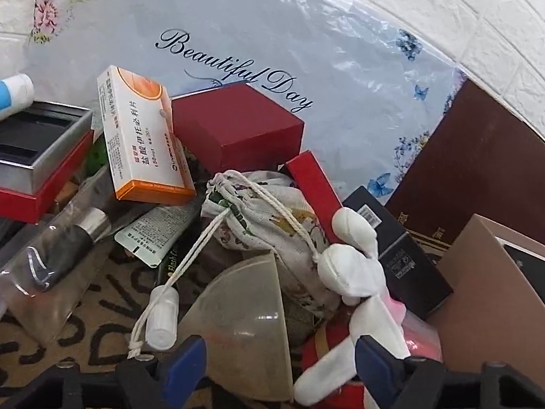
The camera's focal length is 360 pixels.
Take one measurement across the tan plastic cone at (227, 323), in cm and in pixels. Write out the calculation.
Physical size ≈ 6.9 cm
Edges: (220, 273), (239, 396)
Size in the image = √((239 − 220)² + (396 − 273)²) = 124 px
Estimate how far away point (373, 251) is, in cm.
21.8
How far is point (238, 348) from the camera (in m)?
0.18
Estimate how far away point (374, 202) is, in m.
0.32
